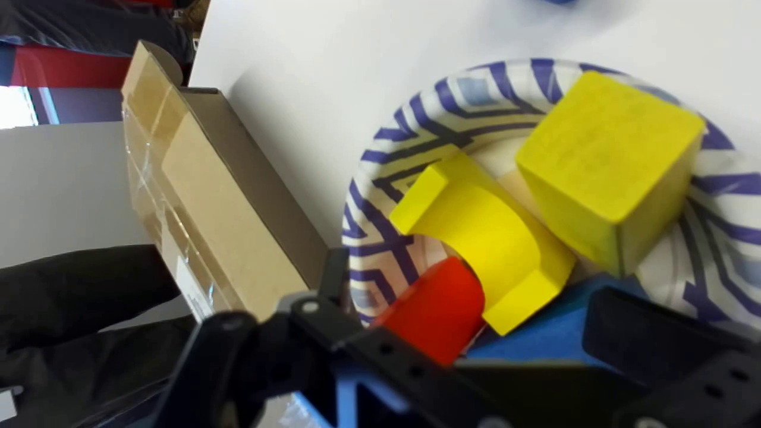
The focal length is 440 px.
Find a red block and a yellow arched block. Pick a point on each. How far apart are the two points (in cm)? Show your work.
Red block: pixel (453, 307), depth ≈ 17.0 cm
Yellow arched block: pixel (458, 208), depth ≈ 16.8 cm
Difference in the image plane ≈ 3.8 cm
Depth difference = 17.0 - 16.8 = 0.2 cm
Total distance = √(difference in the image plane² + depth difference²) = √(3.8² + 0.2²) = 3.8 cm
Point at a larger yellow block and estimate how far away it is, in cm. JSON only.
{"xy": [606, 155], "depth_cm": 10.0}
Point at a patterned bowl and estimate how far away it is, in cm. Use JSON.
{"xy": [477, 113], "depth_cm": 15.3}
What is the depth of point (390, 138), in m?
0.165
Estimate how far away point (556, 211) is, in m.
0.124
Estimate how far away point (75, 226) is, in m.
1.334
